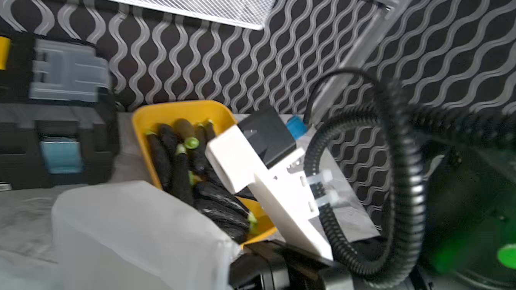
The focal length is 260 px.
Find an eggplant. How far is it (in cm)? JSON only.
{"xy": [159, 155], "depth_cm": 54.1}
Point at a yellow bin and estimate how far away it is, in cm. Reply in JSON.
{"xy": [197, 110], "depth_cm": 63.6}
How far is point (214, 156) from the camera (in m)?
0.152
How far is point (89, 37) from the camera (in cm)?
49.5
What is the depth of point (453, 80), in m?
0.593
